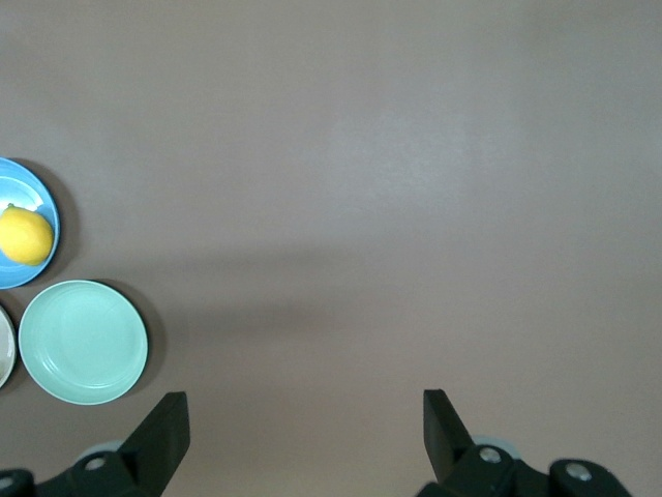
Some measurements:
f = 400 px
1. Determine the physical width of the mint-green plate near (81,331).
19.5cm
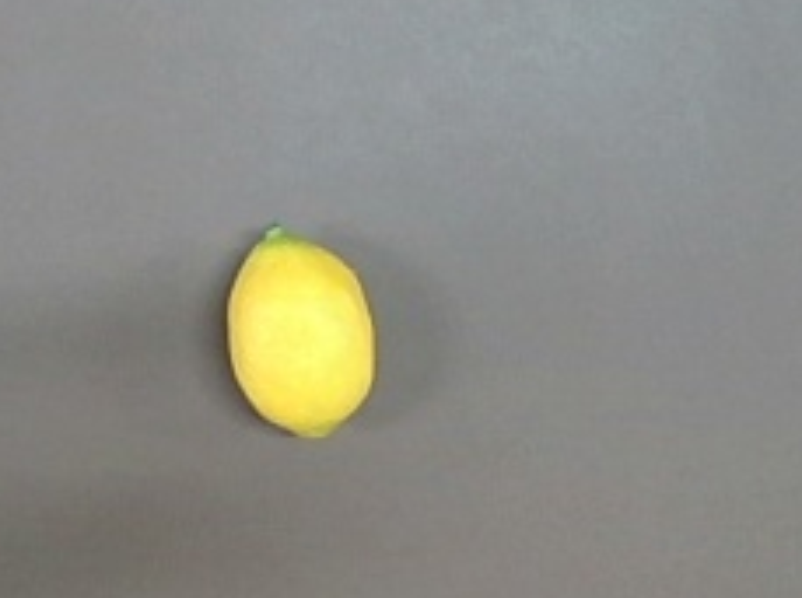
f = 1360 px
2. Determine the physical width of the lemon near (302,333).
5.9cm
